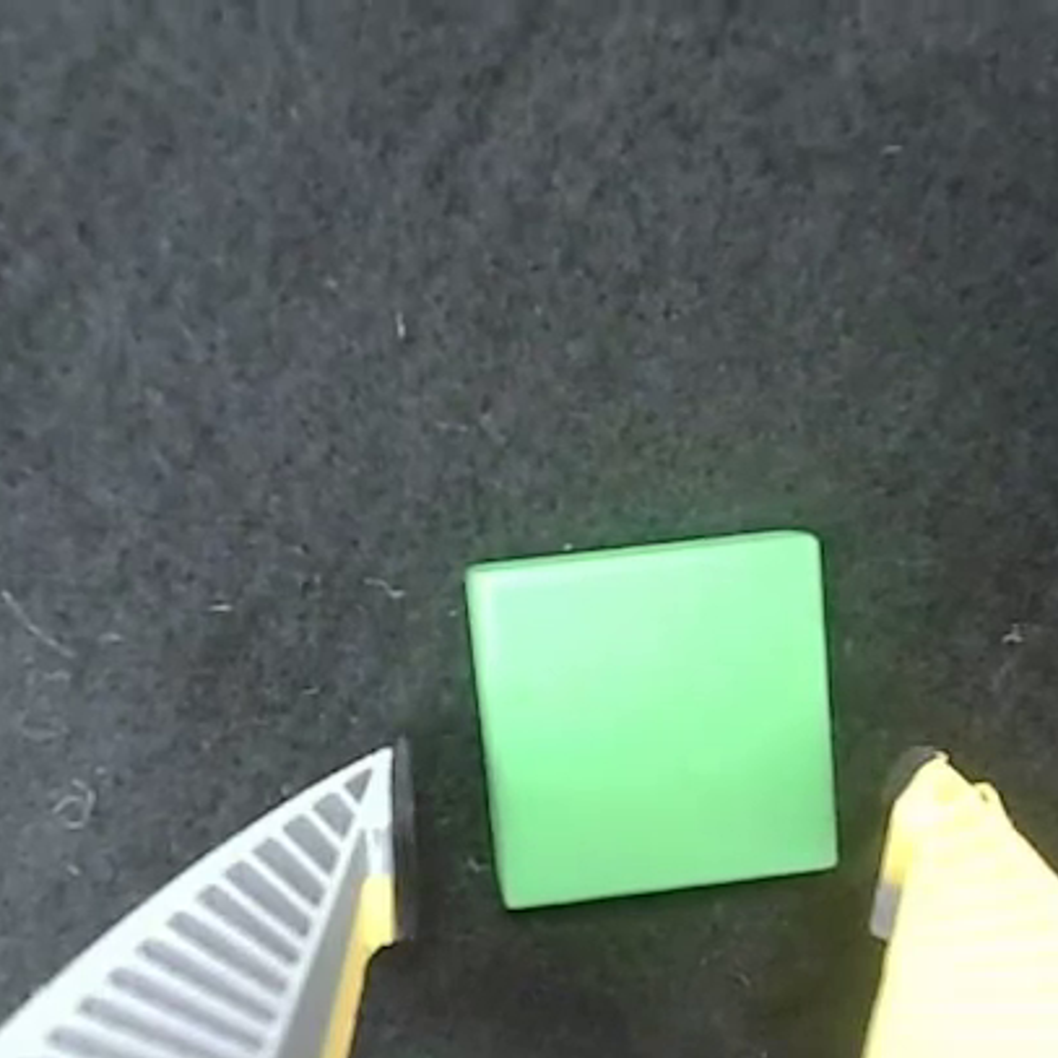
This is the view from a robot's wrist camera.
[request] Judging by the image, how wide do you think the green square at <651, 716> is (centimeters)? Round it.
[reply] Best guess: 4 centimeters.
